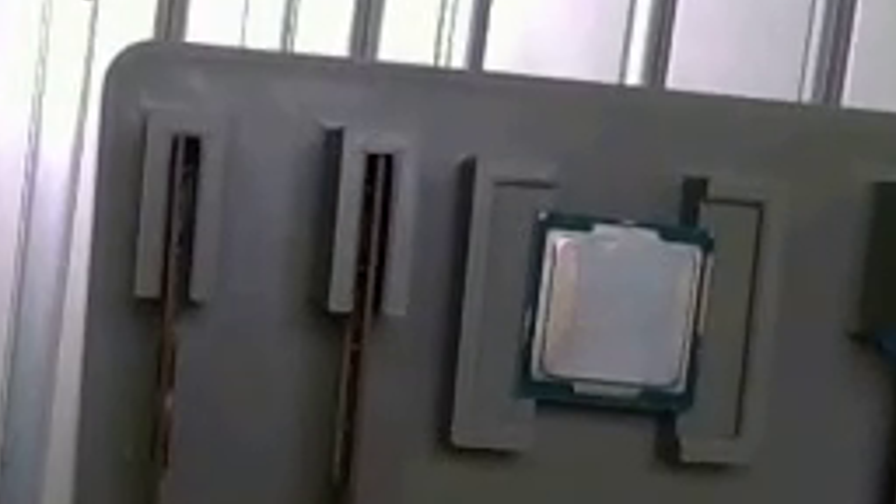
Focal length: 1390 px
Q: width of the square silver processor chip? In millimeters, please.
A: 34
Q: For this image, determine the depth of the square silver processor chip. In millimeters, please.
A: 273
